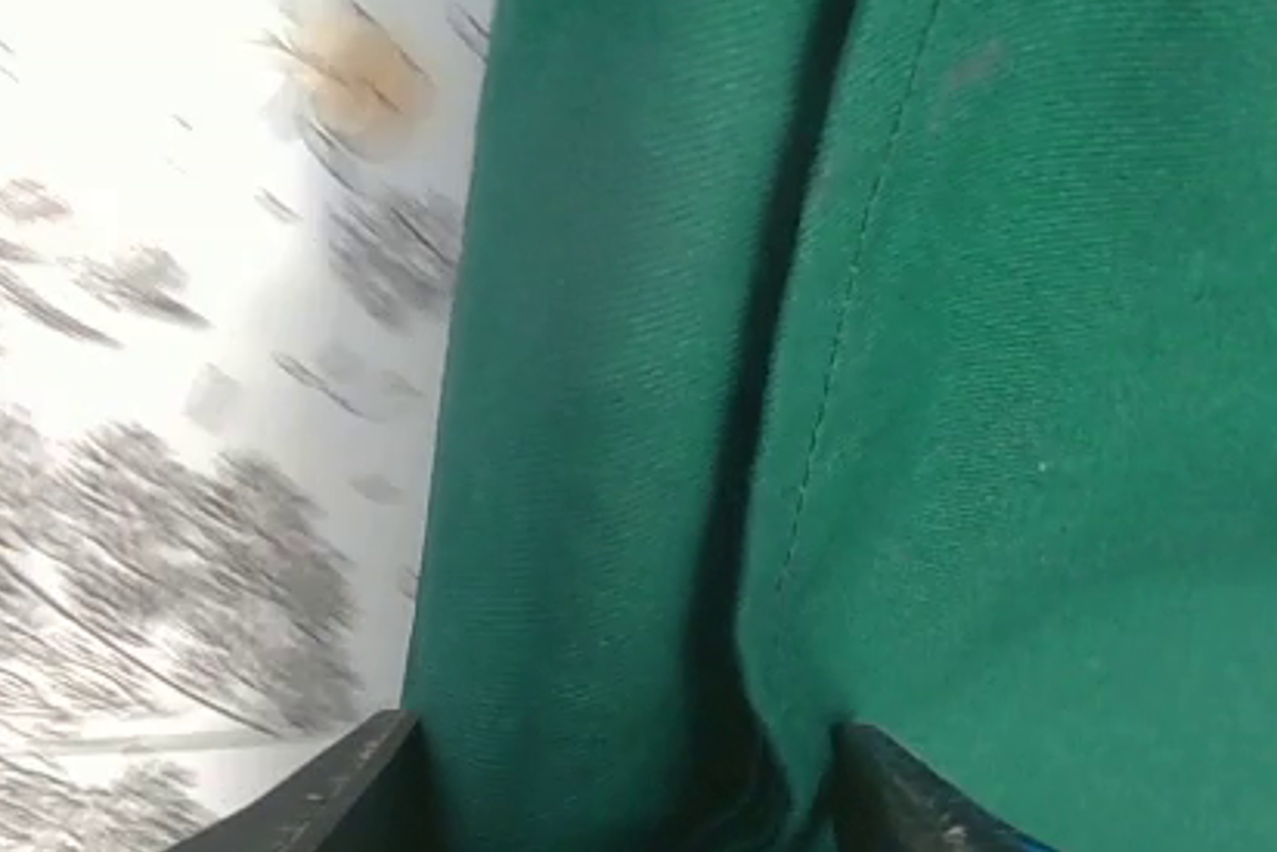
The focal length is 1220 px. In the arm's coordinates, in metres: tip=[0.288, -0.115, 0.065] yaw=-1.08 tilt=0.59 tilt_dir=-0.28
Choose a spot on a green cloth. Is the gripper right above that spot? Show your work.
Green cloth: at (1058, 292)
Going straight down, the gripper lands at: (627, 743)
Gap right in the image ≈ 0.061 m
Gap up in the image ≈ 0.049 m
Image right, in the arm's axes = (cos(yaw), sin(yaw)) = (cos(-1.08), sin(-1.08)) = (0.471, -0.882)
Image up, in the arm's axes = (-sin(yaw), cos(yaw)) = (0.882, 0.471)
Move = gap right * image right + gap up * image up = 0.061 * (0.471, -0.882) + 0.049 * (0.882, 0.471) = (0.072, -0.031) m
Target = tip + move = (0.288, -0.115) + (0.072, -0.031) = (0.360, -0.146) m
Distance to move = sqrt(0.072^2 + (-0.031)^2) = 0.078 m
Lined up (within 0.02 m)? 0.078 >= 0.02, so no
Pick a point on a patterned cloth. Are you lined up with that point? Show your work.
Patterned cloth: at (75, 150)
Going straight down, the gripper lands at: (627, 743)
Gap right in the image ≈ -0.048 m
Gap up in the image ≈ 0.067 m
Image right, in the arm's axes = (cos(yaw), sin(yaw)) = (cos(-1.08), sin(-1.08)) = (0.471, -0.882)
Image up, in the arm's axes = (-sin(yaw), cos(yaw)) = (0.882, 0.471)
Move = gap right * image right + gap up * image up = -0.048 * (0.471, -0.882) + 0.067 * (0.882, 0.471) = (0.036, 0.074) m
Target = tip + move = (0.288, -0.115) + (0.036, 0.074) = (0.324, -0.041) m
Distance to move = sqrt(0.036^2 + 0.074^2) = 0.082 m
Lined up (within 0.02 m)? 0.082 >= 0.02, so no
